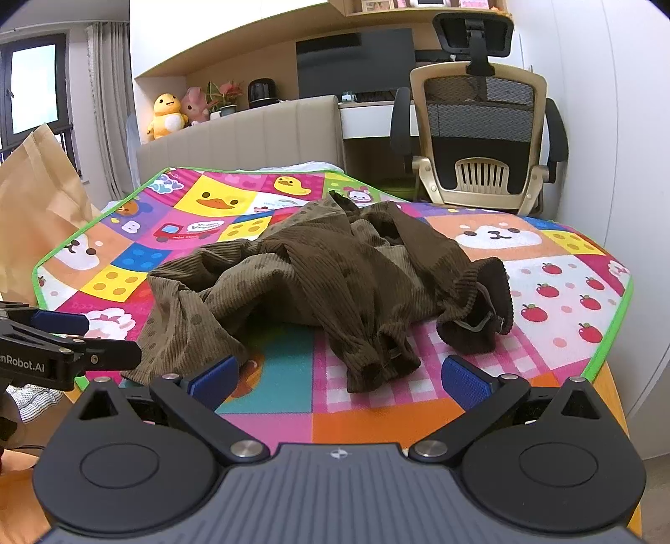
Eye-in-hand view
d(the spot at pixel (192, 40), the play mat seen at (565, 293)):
208 centimeters
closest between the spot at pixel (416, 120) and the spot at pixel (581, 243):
the spot at pixel (581, 243)
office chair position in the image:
(482, 138)
